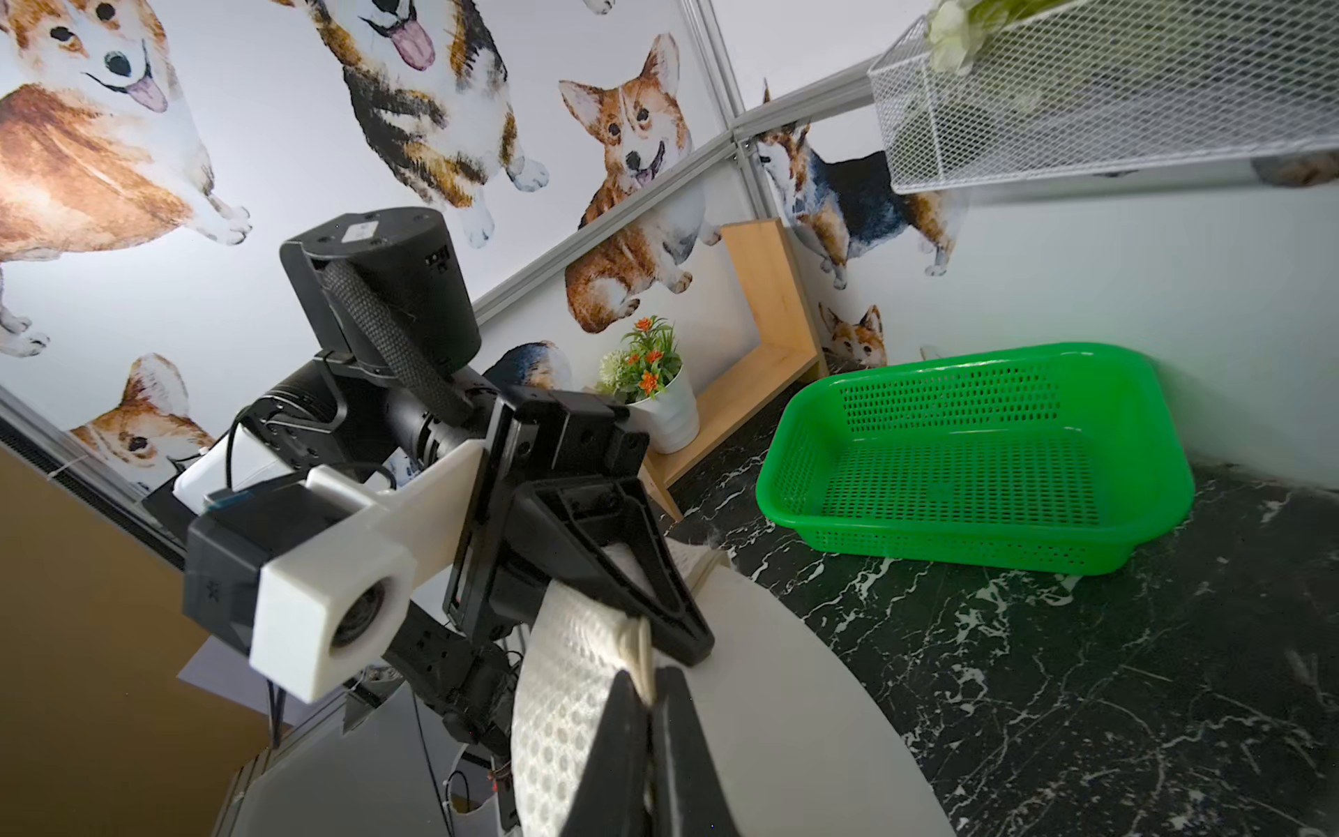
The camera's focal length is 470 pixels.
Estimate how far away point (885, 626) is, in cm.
50.4
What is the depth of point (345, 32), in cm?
59.1
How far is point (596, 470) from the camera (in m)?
0.213
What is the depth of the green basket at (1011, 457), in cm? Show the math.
True size: about 25.2 cm
Edge pixels: (972, 563), (980, 354)
Apparent size = sqrt((980 - 972)^2 + (563 - 354)^2) = 209 px
Depth = focal length * true size / apparent size = 470 * 25.2 / 209 = 56.7 cm
